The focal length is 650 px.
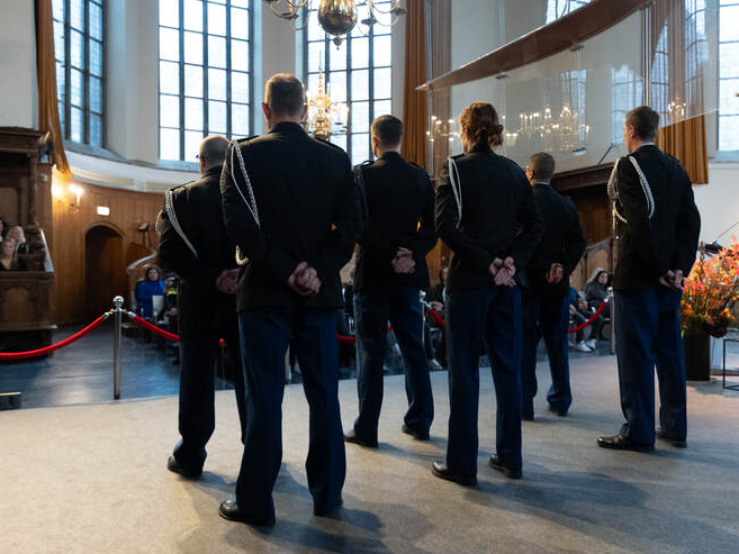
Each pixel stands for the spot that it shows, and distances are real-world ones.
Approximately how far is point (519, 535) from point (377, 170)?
1.83 metres

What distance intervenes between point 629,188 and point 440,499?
1832 mm

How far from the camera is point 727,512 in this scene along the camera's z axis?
246cm

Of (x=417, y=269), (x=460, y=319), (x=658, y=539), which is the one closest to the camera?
(x=658, y=539)

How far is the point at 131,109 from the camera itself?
15480 millimetres

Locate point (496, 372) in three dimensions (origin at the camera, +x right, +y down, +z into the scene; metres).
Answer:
(0.56, 0.42, 2.87)

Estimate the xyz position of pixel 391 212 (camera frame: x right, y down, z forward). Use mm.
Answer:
(115, -327, 3319)

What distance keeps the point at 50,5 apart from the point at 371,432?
12.4m

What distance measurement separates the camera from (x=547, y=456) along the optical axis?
3.22m

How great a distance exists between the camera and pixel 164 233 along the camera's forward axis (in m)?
2.79

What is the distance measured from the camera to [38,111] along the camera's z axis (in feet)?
40.3

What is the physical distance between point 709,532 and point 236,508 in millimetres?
1684

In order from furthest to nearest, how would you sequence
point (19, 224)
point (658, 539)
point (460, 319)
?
point (19, 224) > point (460, 319) > point (658, 539)

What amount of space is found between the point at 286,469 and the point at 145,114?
47.4ft

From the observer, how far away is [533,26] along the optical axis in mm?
3787

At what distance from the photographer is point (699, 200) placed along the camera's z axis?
11.6m

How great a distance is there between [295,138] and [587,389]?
358 cm

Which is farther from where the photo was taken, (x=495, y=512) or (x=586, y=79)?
(x=586, y=79)

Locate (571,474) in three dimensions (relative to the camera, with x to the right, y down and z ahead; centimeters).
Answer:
(91, 89, 292)

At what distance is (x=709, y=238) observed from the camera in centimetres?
1145

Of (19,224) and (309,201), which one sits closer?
(309,201)

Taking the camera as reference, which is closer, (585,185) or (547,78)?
(547,78)

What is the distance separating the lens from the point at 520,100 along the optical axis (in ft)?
13.7
